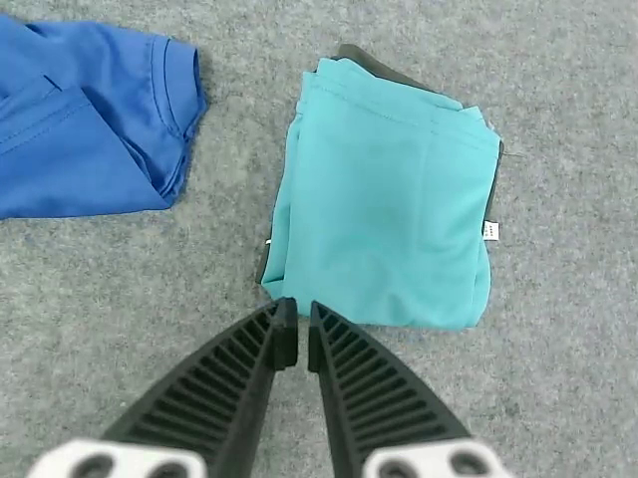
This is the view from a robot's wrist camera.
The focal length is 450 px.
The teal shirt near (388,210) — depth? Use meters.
Close to 0.303 m.

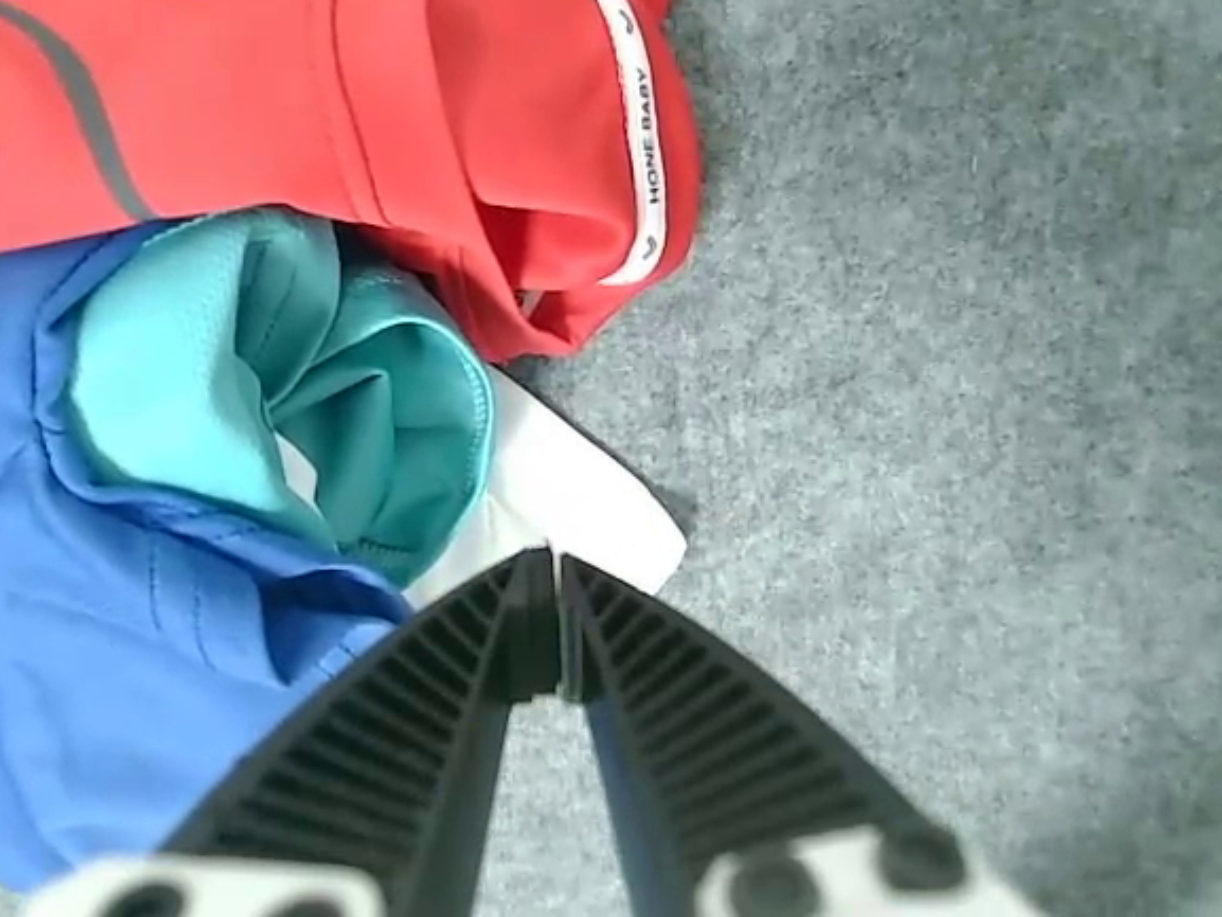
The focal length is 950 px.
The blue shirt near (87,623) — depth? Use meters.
Close to 0.167 m.

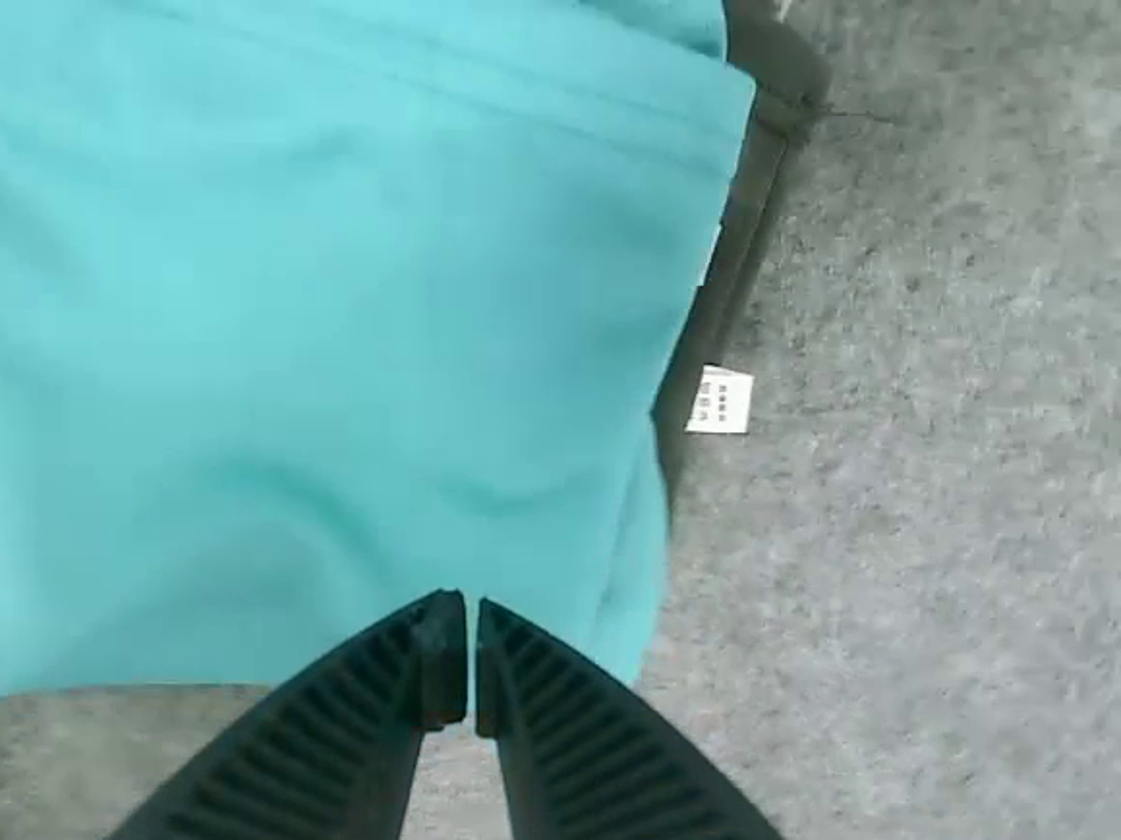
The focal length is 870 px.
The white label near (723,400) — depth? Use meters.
Close to 0.200 m.

